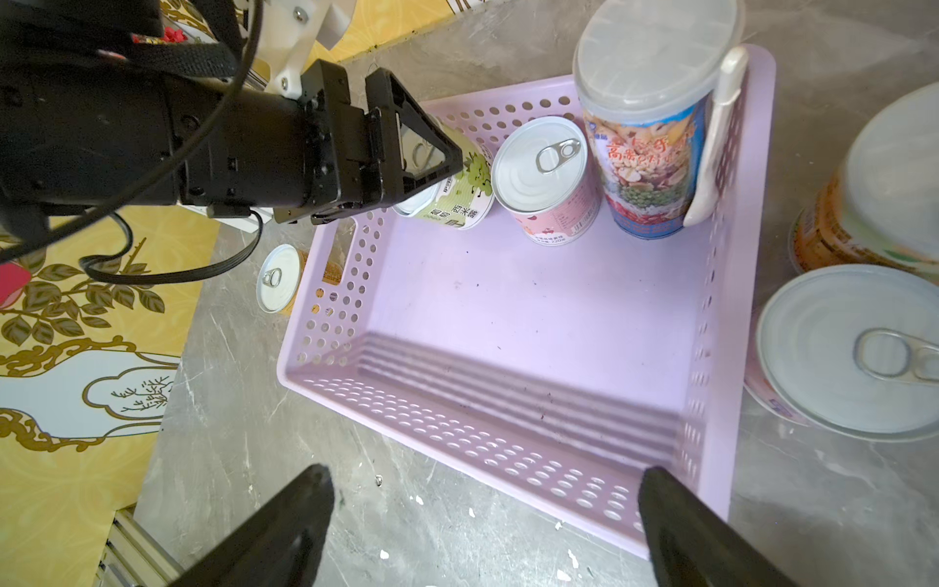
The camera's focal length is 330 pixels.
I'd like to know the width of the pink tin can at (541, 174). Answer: 7.0 centimeters
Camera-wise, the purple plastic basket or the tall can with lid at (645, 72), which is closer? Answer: the tall can with lid
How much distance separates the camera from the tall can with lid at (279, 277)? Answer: 37.1 centimeters
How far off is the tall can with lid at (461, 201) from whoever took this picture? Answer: 27.4 centimeters
